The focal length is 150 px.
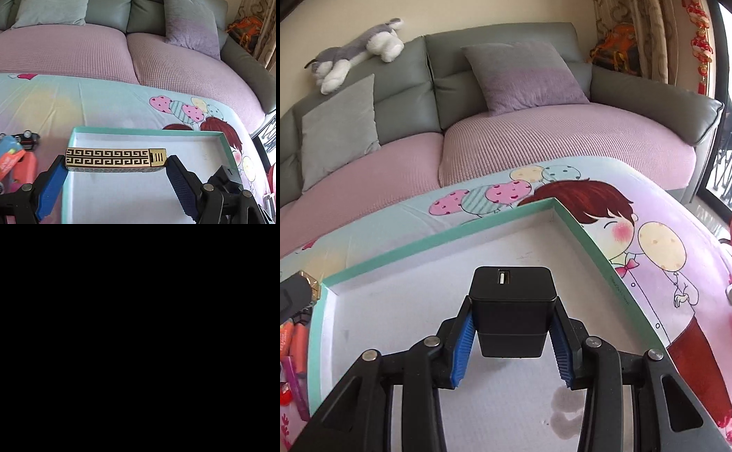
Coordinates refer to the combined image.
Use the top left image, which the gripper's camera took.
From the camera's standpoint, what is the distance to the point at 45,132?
0.209 meters

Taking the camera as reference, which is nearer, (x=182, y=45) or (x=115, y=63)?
(x=115, y=63)

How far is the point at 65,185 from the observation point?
0.479 feet

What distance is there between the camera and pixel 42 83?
0.924 ft

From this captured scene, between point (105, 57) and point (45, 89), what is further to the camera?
point (105, 57)

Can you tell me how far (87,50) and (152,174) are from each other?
1.387ft

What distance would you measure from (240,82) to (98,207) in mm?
887

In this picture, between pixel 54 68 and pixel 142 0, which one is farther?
pixel 142 0

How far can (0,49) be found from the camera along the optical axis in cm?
34.0

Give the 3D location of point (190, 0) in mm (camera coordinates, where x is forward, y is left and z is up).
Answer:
(699, -353, 687)

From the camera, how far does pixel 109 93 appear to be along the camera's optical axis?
0.320 m

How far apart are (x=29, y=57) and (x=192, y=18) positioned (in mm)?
831

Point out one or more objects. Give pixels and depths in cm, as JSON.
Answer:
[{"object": "pastel cartoon-print cloth", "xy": [24, 101], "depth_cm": 23.2}, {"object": "black toy car", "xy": [26, 138], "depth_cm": 16.6}]

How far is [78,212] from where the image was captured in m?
0.148

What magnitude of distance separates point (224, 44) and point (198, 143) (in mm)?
1069

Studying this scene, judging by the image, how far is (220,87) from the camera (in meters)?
0.541

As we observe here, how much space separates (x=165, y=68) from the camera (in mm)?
496

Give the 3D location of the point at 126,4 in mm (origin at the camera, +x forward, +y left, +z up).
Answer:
(741, 40, 655)
